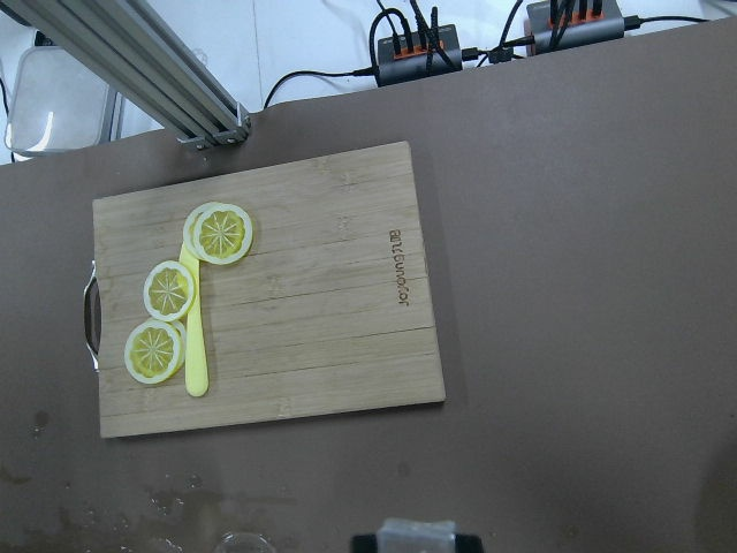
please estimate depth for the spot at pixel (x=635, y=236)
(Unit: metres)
0.463 metres.

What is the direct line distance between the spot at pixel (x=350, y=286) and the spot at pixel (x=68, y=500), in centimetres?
35.1 centimetres.

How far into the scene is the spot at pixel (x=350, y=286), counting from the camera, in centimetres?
48.5 centimetres.

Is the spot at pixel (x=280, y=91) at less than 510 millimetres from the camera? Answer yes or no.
No.

